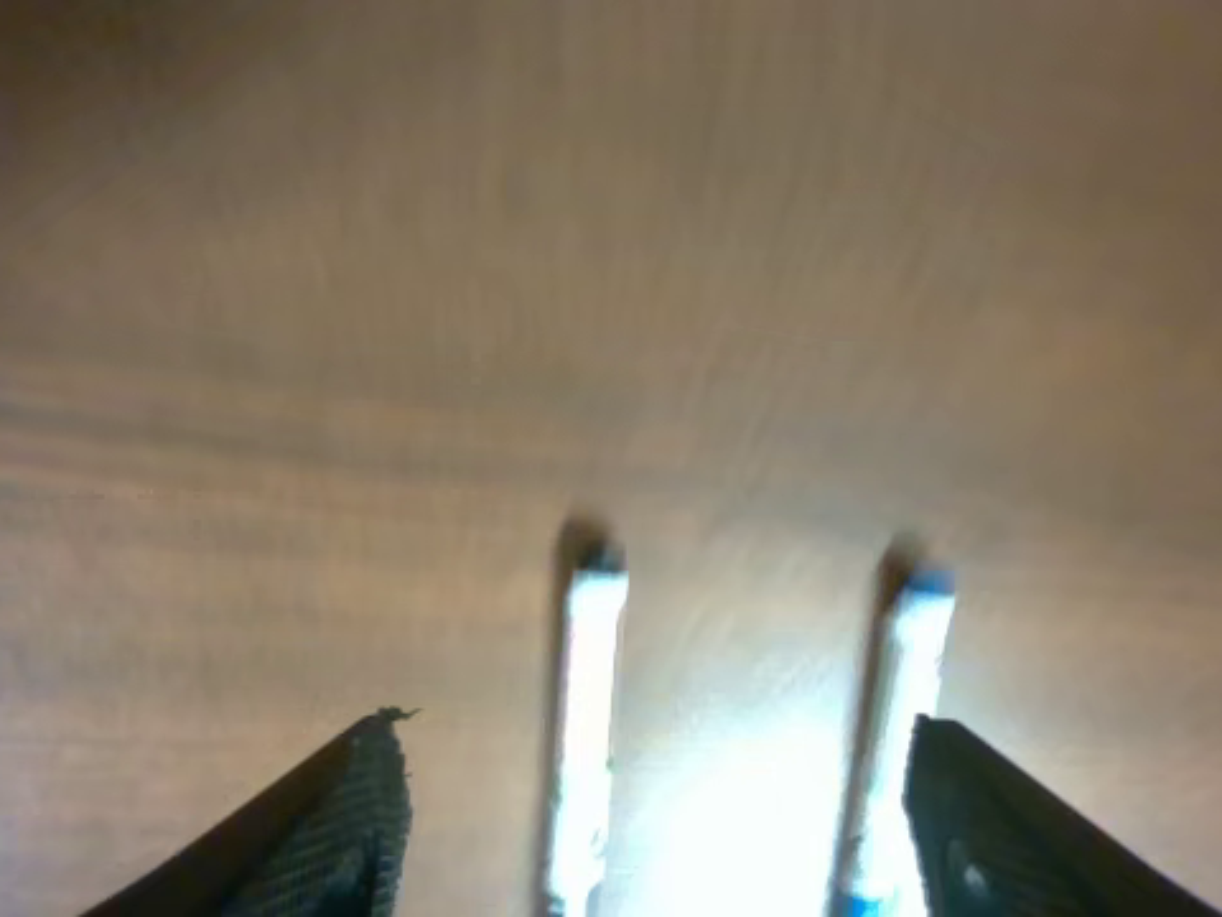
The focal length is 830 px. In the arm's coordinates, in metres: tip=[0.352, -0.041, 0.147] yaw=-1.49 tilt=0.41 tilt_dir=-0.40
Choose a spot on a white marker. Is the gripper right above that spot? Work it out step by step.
White marker: pixel (599, 587)
Going straight down, the gripper lands at: (561, 541)
Offset right in the picture ≈ 0.010 m
Offset up in the picture ≈ -0.012 m
Picture right, in the arm's axes = (cos(yaw), sin(yaw)) = (cos(-1.49), sin(-1.49)) = (0.081, -0.997)
Picture up, in the arm's axes = (-sin(yaw), cos(yaw)) = (0.997, 0.081)
Move = offset right × picture right + offset up × picture up = 0.010 × (0.081, -0.997) + (-0.012) × (0.997, 0.081) = (-0.011, -0.011) m
Target = tip + move = (0.352, -0.041) + (-0.011, -0.011) = (0.341, -0.052) m
Length of the move = √((-0.011)² + (-0.011)²) = 0.016 m
Lined up (within 0.02 m)? 0.016 < 0.02, so yes
